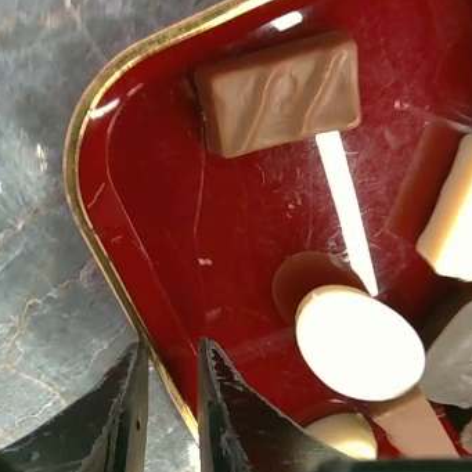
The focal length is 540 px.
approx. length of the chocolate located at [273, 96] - 0.034 meters
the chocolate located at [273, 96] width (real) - 0.020 meters
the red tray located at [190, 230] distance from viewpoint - 0.145 meters
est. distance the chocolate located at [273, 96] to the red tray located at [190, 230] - 0.042 meters
